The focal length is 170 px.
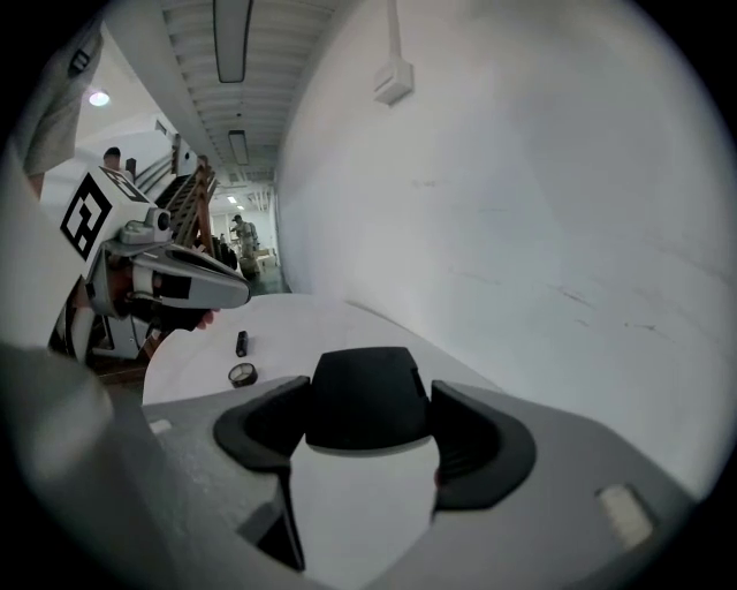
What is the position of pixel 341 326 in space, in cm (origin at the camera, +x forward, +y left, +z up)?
(42.3, 7.0, -8.2)

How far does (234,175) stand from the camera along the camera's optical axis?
2873mm

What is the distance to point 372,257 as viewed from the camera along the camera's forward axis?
48.5cm

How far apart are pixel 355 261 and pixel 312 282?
27.70 inches

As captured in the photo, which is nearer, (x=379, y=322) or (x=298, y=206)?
(x=379, y=322)

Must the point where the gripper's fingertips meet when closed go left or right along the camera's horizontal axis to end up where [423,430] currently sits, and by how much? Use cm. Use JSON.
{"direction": "right", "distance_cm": 3.8}

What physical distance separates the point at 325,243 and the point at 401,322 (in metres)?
0.580

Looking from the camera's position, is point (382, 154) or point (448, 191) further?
point (382, 154)

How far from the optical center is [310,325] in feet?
1.397

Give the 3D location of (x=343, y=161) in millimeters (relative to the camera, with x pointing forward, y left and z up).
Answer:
(516, 90, 458)

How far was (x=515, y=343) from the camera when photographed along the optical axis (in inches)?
8.03

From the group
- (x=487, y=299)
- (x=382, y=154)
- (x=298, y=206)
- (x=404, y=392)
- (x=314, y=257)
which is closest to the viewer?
(x=404, y=392)

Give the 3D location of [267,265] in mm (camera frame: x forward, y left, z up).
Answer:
(3776, 2431, 671)

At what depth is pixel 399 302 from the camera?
0.419 metres

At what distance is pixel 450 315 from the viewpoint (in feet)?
0.979

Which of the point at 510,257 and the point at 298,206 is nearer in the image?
the point at 510,257

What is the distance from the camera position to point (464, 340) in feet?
0.921

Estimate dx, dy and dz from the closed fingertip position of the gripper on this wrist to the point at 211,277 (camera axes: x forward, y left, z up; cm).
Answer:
(0.3, 11.9, 6.6)

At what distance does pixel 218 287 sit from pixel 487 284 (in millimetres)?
322

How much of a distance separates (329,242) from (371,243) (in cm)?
34.6

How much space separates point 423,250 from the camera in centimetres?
32.7

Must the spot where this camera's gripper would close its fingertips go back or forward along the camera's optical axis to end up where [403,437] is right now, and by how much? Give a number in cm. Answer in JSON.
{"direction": "back", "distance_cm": 2.5}

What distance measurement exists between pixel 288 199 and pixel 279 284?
1735 mm

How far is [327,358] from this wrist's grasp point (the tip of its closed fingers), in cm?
2.6

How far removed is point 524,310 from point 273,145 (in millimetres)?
3896

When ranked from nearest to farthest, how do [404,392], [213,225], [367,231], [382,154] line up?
[404,392] → [382,154] → [367,231] → [213,225]

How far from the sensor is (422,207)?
305mm
